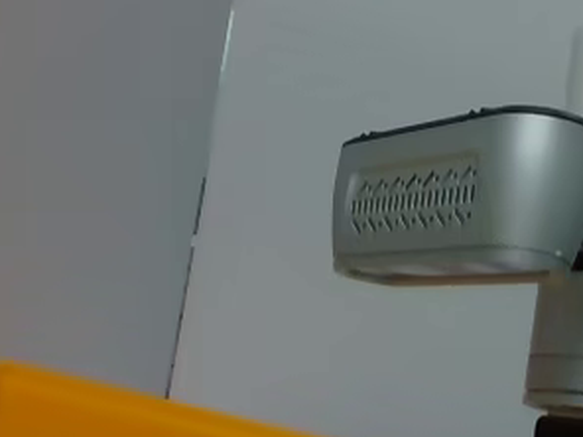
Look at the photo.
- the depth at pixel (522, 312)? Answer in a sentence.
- Relative to the camera, pixel (522, 312) sits at a depth of 34.9 in.
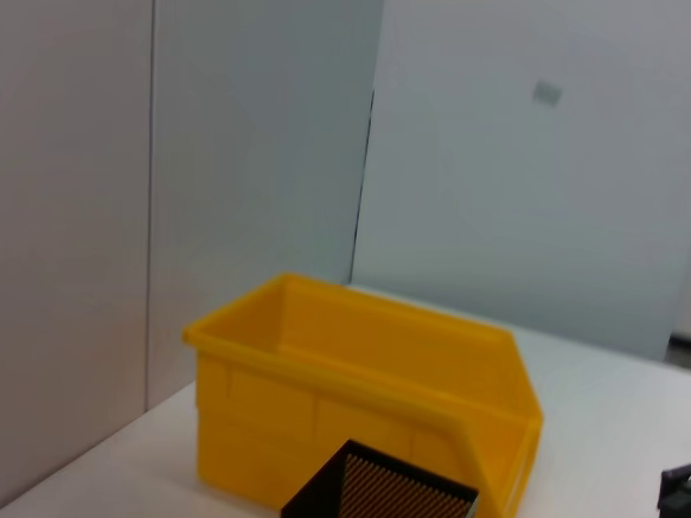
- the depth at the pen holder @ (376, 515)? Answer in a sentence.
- Relative to the camera, the pen holder @ (376, 515) sits at a depth of 15.0 in.
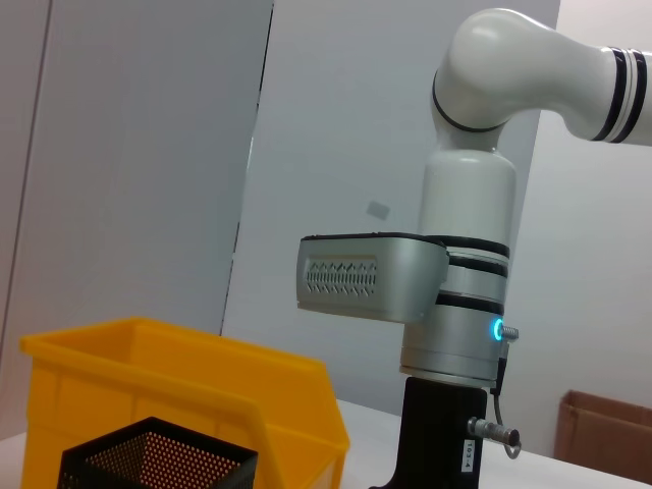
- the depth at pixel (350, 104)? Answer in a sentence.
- Relative to the camera, pixel (350, 104) sits at a depth of 35.3 in.
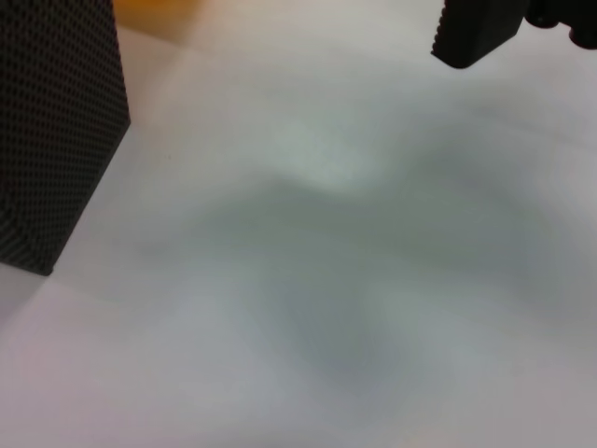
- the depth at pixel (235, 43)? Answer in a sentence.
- Relative to the camera, pixel (235, 43) sits at a depth of 9.8 in.
